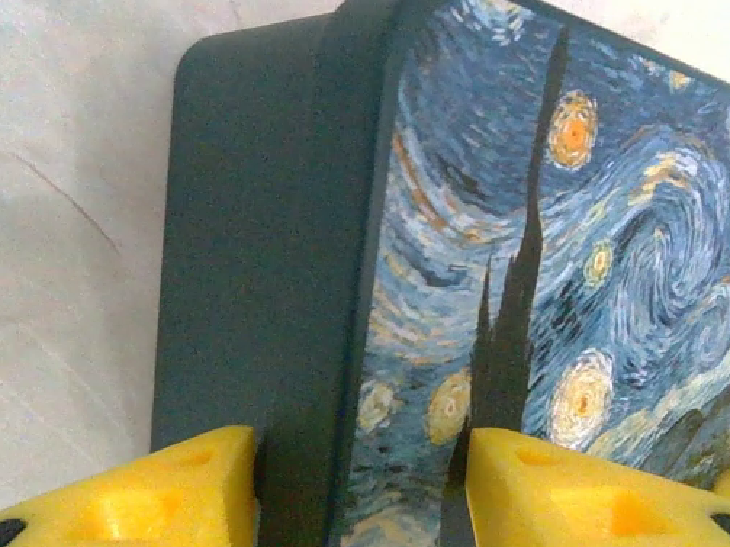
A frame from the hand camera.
What distance lies between the box at pixel 486,257 and the tips of the gripper in cm?

3.8 cm

